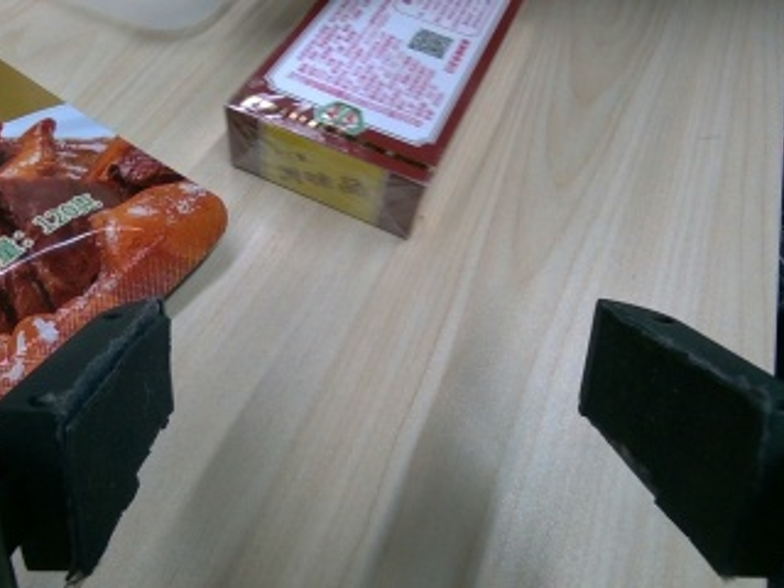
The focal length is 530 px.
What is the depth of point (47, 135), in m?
0.16
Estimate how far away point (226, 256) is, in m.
0.14
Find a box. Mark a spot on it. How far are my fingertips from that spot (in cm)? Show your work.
Where the fingertips would meet: at (379, 324), depth ≈ 11.2 cm
Box: at (346, 111), depth ≈ 14.3 cm
Ahead = object depth - fingertip depth = 14.3 - 11.2 = 3.1 cm
Right of the fingertips ≈ -0.6 cm
Down from the fingertips ≈ -5.6 cm
Total distance = √(ahead² + right² + down²) = √(3.1² + (-0.6)² + (-5.6)²) = 6.4 cm
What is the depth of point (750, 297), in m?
0.15
